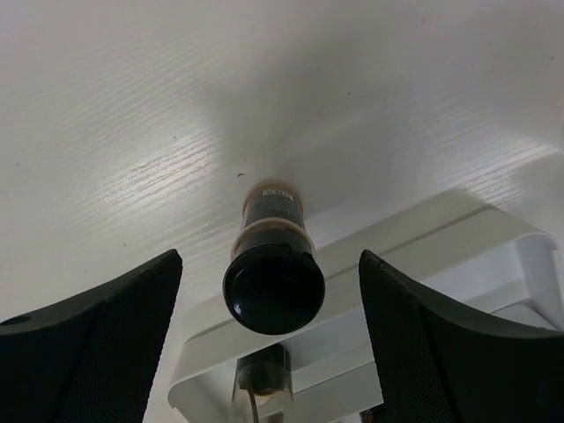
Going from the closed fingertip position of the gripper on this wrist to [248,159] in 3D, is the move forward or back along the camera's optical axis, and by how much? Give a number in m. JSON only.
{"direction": "forward", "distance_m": 0.073}

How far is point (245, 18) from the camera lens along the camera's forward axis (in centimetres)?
19.4

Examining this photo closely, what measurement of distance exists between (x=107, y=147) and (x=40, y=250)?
0.304 feet

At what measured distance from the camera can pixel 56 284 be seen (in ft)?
0.818

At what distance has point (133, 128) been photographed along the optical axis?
21.3 cm

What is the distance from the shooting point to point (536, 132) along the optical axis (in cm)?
22.1

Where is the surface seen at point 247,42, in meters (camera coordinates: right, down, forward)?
(-0.020, -0.099, 0.199)

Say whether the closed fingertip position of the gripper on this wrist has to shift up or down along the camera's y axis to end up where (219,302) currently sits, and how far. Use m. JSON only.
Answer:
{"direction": "down", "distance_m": 0.049}

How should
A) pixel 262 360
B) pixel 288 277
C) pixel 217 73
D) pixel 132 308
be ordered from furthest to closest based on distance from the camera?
1. pixel 262 360
2. pixel 217 73
3. pixel 288 277
4. pixel 132 308

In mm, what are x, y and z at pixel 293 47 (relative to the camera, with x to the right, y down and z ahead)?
(7, -97, 200)

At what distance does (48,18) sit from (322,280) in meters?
0.207

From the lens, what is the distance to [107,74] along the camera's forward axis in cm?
20.2

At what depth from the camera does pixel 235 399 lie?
0.775ft

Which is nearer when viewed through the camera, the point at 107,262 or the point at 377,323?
the point at 377,323

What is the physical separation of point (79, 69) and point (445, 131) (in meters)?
0.226

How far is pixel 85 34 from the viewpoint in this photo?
0.195m

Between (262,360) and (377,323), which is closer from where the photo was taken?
(377,323)

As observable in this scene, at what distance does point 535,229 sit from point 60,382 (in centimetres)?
23.7

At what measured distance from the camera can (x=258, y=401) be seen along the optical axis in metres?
0.227

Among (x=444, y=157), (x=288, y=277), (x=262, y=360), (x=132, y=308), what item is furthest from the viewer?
(x=262, y=360)

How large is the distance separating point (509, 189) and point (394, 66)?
117 millimetres

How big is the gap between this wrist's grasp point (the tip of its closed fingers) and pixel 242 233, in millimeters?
18

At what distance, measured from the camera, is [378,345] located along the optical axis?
0.115 metres

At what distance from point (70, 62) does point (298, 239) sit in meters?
0.172

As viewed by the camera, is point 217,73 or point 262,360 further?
point 262,360

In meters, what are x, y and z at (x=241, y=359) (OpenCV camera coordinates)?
(-0.031, 0.109, 0.259)

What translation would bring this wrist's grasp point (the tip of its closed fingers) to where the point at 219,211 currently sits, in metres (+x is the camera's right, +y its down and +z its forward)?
(-0.036, -0.019, 0.084)
